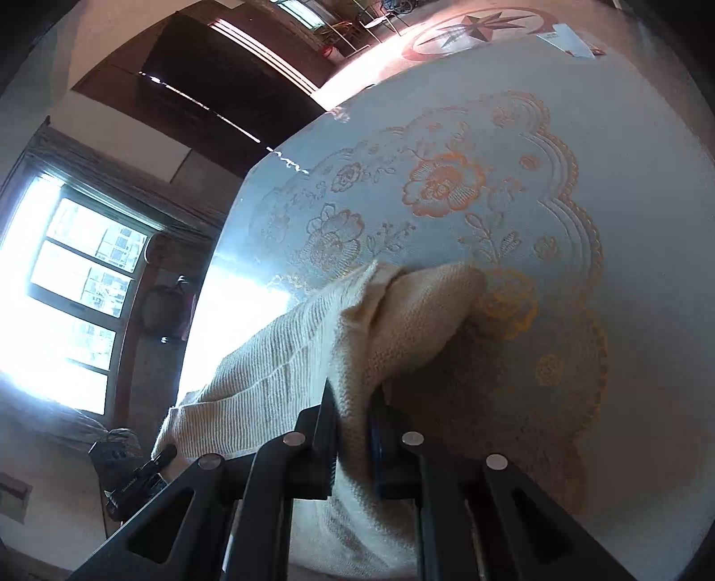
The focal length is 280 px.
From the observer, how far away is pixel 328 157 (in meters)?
0.386

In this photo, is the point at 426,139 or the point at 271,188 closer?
the point at 426,139

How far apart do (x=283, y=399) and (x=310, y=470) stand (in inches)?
4.47

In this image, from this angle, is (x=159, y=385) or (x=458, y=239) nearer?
(x=458, y=239)

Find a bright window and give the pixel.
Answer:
(75, 286)

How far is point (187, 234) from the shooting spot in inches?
84.62

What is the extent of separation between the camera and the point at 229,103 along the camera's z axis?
2.203 m

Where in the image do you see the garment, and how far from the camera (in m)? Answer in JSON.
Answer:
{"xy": [358, 429], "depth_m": 0.091}

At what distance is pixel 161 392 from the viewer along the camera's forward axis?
1976mm

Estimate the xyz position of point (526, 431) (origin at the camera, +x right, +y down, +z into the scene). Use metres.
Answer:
(0.105, 0.071, 0.129)

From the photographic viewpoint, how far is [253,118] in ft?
8.078

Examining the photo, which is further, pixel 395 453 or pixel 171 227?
pixel 171 227

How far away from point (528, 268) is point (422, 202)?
121 mm

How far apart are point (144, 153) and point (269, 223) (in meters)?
2.679

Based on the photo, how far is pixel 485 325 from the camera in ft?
0.553

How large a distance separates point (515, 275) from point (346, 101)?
1.672 ft

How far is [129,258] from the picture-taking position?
1882 millimetres

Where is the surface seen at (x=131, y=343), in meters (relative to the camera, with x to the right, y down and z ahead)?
(-1.921, 0.258, 1.821)

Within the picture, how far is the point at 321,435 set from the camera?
8.2 cm
